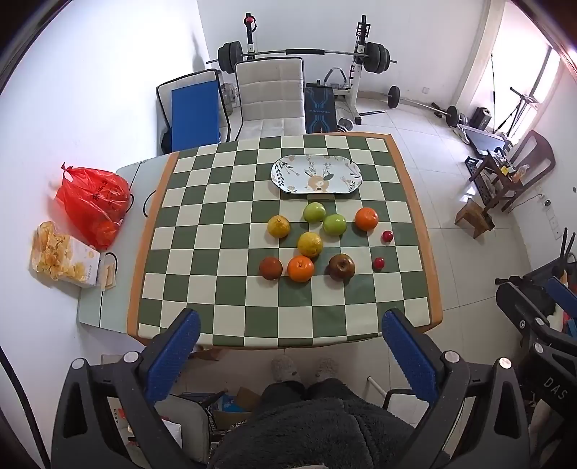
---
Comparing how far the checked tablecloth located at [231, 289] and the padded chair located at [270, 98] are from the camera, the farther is the padded chair.
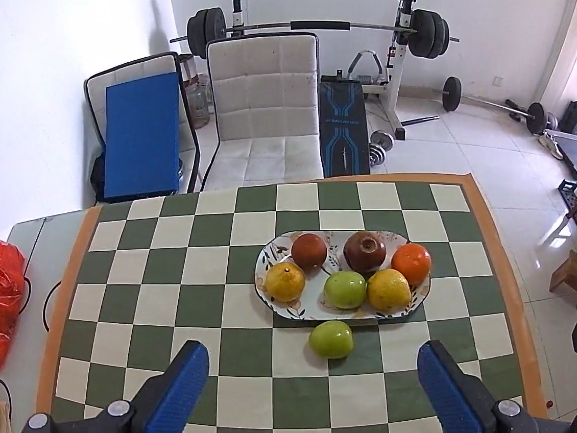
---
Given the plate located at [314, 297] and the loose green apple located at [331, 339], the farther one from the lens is the plate.
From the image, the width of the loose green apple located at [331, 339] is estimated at 5.9 cm.
